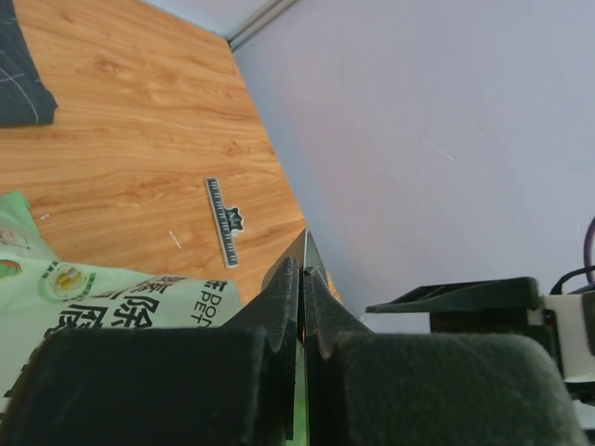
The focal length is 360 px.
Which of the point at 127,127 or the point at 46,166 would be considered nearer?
the point at 46,166

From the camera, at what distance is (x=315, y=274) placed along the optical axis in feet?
0.420

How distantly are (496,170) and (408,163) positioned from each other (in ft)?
0.545

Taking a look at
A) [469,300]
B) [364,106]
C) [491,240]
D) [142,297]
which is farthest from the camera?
[364,106]

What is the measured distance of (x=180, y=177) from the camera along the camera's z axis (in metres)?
0.535

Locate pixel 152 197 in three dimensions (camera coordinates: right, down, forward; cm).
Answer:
(-19.9, -3.8, 47.9)

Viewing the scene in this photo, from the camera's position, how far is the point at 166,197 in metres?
0.499

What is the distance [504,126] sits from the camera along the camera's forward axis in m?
0.671

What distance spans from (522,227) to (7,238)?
76.2cm

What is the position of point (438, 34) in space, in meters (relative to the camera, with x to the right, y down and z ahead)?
(0.259, -0.368, 0.691)

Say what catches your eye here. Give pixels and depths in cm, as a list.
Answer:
- small printed strip (223,221): 56.5 cm

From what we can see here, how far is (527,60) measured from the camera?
0.639m

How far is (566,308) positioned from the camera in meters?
0.251

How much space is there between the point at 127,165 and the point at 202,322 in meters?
0.315

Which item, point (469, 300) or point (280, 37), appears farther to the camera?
point (280, 37)

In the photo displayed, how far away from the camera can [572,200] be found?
64.8cm

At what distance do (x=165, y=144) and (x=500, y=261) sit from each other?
2.127 feet

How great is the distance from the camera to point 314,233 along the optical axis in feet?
2.853
